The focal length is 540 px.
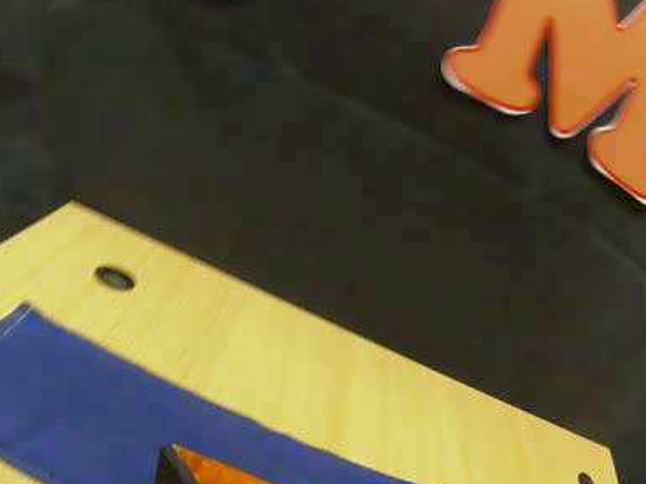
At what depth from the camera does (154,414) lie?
47.2cm

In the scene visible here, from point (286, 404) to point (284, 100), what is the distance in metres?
0.413

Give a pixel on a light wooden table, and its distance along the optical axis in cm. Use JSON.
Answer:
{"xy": [231, 317], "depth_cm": 71.6}

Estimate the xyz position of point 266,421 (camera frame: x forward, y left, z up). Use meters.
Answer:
(0.558, 0.046, -0.216)

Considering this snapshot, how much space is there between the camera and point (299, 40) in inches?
24.72

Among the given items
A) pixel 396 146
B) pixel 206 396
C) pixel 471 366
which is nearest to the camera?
pixel 206 396

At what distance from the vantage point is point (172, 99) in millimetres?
681

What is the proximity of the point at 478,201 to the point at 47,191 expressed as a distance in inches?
26.09

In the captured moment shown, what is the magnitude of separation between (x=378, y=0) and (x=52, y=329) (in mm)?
571

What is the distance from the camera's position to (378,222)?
738 millimetres

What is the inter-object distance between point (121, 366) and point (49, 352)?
7.7 cm

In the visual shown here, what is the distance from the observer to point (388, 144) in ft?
2.248

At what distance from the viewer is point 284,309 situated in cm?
81.3

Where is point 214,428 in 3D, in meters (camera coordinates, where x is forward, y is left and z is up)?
(0.502, 0.093, -0.209)

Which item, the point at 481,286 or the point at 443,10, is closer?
the point at 443,10

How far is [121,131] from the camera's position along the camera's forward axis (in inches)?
28.04

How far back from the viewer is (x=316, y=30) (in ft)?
2.042

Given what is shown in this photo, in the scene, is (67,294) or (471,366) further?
(471,366)
